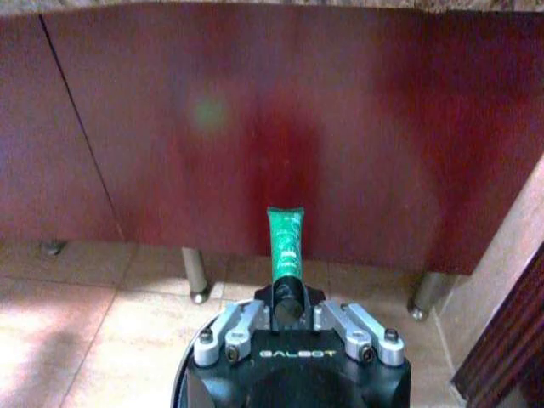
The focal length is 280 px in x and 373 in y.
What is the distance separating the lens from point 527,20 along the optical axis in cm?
34.4

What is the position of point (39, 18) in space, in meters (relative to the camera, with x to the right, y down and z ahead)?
(-0.332, -0.203, 0.385)

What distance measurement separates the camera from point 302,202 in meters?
0.52

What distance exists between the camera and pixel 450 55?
1.215ft

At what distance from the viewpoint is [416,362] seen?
67.7 cm

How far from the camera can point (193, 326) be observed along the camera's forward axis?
739 mm

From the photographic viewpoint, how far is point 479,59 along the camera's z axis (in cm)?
37.1

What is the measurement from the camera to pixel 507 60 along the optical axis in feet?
1.21

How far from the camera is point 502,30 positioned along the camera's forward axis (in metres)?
0.35

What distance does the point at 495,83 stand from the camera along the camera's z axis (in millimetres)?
385
